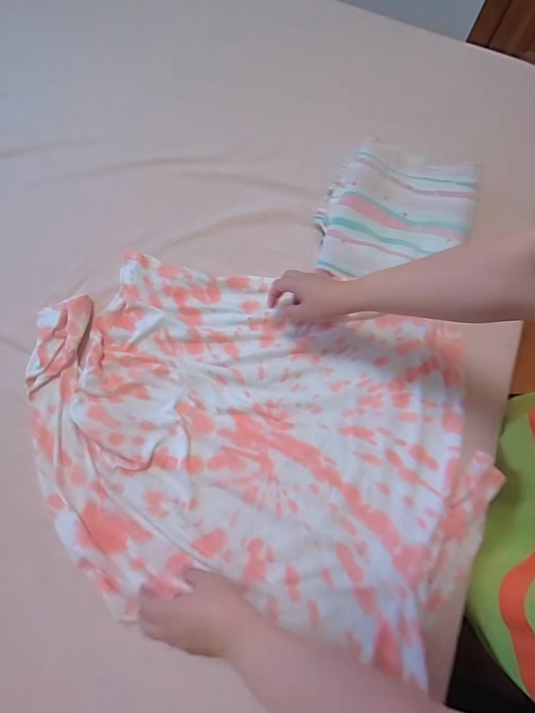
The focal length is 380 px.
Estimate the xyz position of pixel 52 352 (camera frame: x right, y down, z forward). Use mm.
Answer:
(-352, -8, 639)

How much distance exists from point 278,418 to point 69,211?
54.2 cm

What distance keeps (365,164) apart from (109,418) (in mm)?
653

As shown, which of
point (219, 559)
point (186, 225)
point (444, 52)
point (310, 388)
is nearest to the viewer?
point (219, 559)

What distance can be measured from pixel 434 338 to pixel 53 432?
64.8 centimetres

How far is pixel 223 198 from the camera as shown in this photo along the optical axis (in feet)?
2.490

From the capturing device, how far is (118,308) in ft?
2.206

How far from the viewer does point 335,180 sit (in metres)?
0.749

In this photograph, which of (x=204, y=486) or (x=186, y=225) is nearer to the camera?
(x=204, y=486)

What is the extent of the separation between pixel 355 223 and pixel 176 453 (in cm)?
51.1

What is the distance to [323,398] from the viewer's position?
0.652m

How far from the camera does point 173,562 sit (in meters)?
0.574

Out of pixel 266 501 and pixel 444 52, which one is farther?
pixel 444 52

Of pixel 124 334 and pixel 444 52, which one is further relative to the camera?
pixel 444 52

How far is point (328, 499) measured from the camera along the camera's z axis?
0.604 m

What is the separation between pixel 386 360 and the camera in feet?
2.197

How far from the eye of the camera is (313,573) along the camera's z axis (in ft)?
1.868

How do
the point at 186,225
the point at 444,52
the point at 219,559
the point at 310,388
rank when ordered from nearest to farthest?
1. the point at 219,559
2. the point at 310,388
3. the point at 186,225
4. the point at 444,52

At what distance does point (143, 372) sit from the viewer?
653 millimetres

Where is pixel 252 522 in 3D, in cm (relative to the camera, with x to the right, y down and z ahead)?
(-2.3, 25.2, 59.4)

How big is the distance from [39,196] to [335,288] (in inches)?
22.94

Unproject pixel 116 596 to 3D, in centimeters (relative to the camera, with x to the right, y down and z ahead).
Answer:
(-21.1, 33.5, 55.7)

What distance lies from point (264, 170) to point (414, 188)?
30.0 cm
